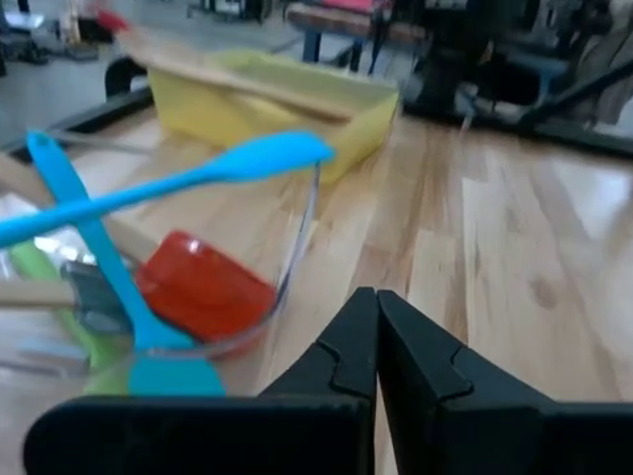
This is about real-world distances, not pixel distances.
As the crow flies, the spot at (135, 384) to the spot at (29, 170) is 14.1 centimeters.
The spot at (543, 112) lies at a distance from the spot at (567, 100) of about 4.8 centimeters.
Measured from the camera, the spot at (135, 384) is 20.6 centimeters away.
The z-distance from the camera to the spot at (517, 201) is 43.1 centimeters.
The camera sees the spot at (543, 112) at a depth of 64.6 centimeters.
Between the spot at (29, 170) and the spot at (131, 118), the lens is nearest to the spot at (29, 170).
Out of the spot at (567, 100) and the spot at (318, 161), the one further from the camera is the spot at (567, 100).
